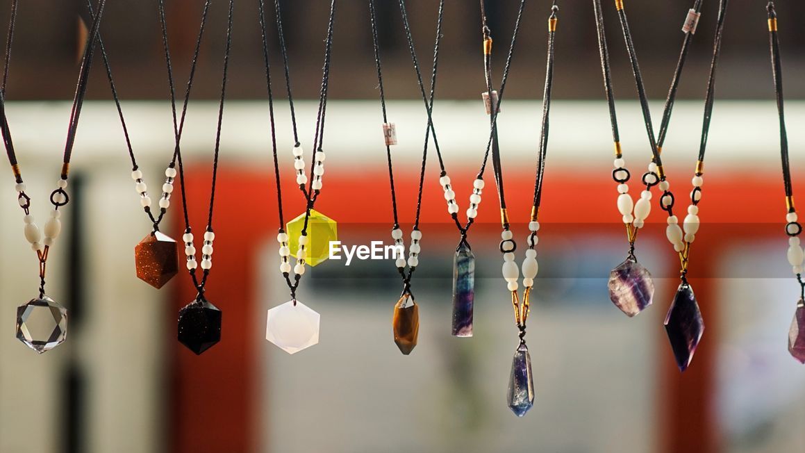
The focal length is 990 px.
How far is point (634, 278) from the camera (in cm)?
46.1
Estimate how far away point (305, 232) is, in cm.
47.6
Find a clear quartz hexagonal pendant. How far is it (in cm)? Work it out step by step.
Position in the image: (41, 324)
Endpoints: (32, 299), (50, 349)
Apparent span = √((50 - 32)² + (349 - 299)²) = 53 px
True span ≈ 2.5 cm
Distance = focal length · true span / apparent span = 990 · 2.5 / 53 = 46.7 cm
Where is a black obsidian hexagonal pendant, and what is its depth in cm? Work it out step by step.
Position in the image: (200, 325)
Endpoints: (196, 353), (203, 298)
Apparent span = √((203 - 196)² + (353 - 298)²) = 55 px
True span ≈ 2.6 cm
Distance = focal length · true span / apparent span = 990 · 2.6 / 55 = 46.8 cm
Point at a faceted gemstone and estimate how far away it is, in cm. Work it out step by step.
Position in the image: (463, 290)
Endpoints: (461, 336), (465, 240)
Apparent span = √((465 - 461)² + (336 - 240)²) = 96 px
True span ≈ 4.6 cm
Distance = focal length · true span / apparent span = 990 · 4.6 / 96 = 47.4 cm
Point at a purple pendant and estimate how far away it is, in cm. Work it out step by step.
Position in the image: (683, 326)
Endpoints: (683, 371), (685, 283)
Apparent span = √((685 - 683)² + (371 - 283)²) = 88 px
True span ≈ 4.0 cm
Distance = focal length · true span / apparent span = 990 · 4.0 / 88 = 45.0 cm
